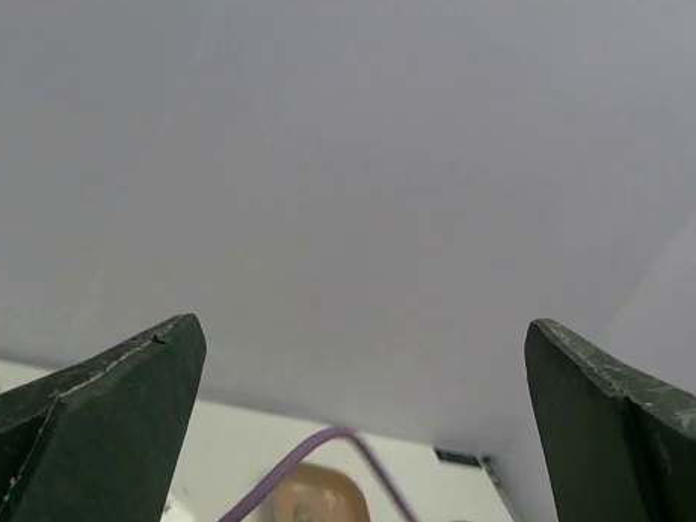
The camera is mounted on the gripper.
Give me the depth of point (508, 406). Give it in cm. That's 110.1 centimeters.
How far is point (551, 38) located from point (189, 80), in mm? That's roughly 442 millimeters.
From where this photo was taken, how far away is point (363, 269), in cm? About 84.6 centimeters from the camera.
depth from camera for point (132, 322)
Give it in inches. It's roughly 30.4 inches from the lens.
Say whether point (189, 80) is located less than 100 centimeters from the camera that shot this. yes
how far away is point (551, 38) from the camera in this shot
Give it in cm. 72.9 centimeters, roughly.
